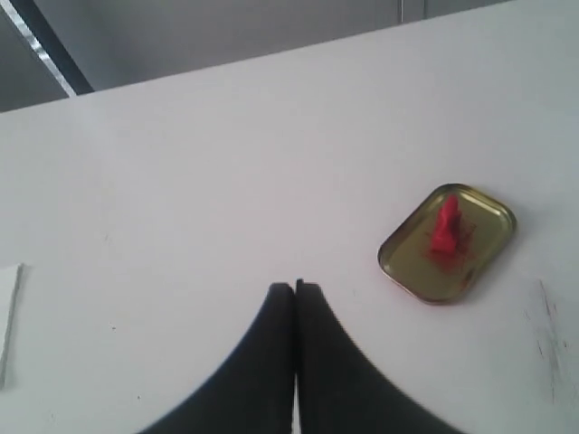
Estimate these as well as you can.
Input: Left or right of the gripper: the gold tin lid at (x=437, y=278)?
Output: Right.
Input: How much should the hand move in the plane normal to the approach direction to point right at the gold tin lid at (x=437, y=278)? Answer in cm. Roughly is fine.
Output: Right by 13cm, down by 14cm.
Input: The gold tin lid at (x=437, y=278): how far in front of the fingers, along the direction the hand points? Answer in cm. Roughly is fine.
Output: 26cm.
